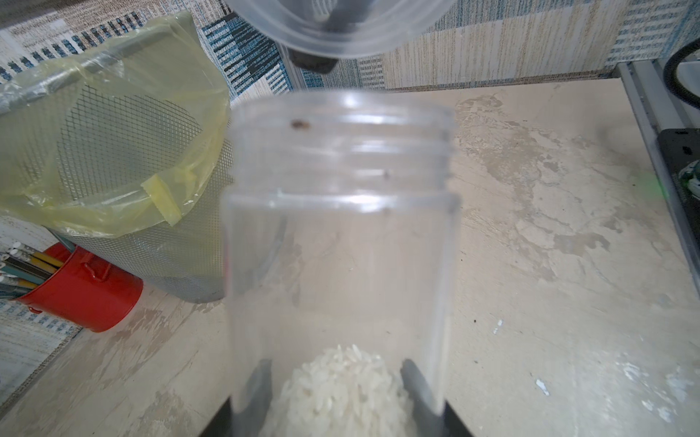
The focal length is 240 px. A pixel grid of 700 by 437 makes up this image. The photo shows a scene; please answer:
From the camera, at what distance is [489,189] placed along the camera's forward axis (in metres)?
0.343

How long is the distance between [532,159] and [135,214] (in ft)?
1.579

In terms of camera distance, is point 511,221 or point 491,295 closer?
point 491,295

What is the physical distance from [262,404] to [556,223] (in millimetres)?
354

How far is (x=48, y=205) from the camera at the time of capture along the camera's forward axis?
182mm

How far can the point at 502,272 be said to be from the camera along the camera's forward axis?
0.271m

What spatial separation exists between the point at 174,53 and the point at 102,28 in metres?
0.361

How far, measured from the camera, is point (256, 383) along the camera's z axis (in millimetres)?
80

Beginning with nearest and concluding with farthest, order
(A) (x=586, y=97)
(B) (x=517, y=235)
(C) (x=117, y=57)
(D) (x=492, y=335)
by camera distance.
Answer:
(C) (x=117, y=57) < (D) (x=492, y=335) < (B) (x=517, y=235) < (A) (x=586, y=97)

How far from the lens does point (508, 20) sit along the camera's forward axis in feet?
1.555

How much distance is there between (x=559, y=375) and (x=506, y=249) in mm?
118

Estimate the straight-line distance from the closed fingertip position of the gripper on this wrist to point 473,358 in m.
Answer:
0.202

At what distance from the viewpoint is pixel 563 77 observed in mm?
486

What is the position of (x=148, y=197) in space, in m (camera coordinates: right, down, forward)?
(-0.164, -0.011, 0.212)

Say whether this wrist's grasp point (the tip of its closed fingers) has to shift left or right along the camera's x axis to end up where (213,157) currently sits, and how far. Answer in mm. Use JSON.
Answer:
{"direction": "left", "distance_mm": 126}

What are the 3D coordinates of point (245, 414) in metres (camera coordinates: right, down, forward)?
(-0.026, 0.053, 0.068)

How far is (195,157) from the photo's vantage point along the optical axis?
0.231 m

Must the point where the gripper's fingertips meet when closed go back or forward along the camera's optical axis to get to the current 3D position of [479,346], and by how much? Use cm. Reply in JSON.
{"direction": "forward", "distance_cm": 14.0}

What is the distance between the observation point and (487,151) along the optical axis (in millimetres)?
385

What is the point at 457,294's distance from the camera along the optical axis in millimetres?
270

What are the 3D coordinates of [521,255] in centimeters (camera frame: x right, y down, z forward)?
(20.7, 4.6, 27.6)

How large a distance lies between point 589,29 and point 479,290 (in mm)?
513

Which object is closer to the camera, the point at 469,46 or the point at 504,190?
the point at 504,190

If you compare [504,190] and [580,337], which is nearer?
[580,337]

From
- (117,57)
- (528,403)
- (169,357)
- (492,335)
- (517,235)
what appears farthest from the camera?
(169,357)

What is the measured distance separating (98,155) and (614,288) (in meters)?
0.461

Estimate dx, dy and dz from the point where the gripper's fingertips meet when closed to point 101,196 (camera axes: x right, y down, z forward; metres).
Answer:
(-0.186, -0.061, 0.097)
